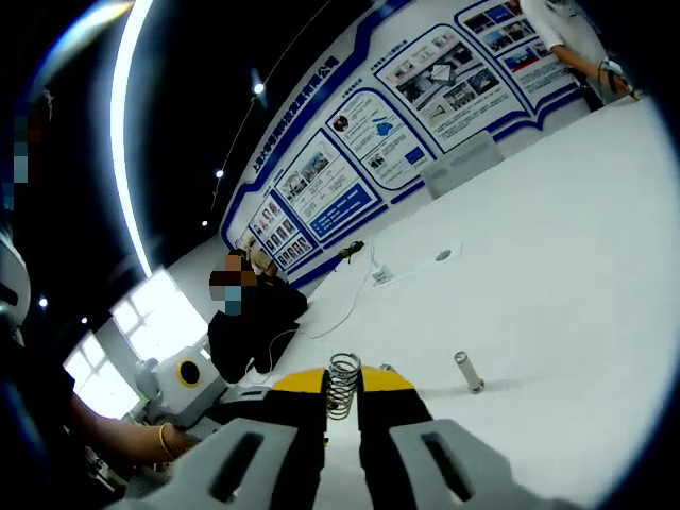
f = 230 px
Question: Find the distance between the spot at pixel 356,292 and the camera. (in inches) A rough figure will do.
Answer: 26 inches

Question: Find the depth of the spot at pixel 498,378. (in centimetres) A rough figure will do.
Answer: 16 centimetres

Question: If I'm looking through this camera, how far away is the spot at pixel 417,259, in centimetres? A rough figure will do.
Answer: 55 centimetres

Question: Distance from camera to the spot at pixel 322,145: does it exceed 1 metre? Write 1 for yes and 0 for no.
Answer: 1

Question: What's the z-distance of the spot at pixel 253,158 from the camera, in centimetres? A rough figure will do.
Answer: 286 centimetres

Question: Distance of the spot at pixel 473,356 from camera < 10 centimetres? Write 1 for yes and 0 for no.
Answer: 0

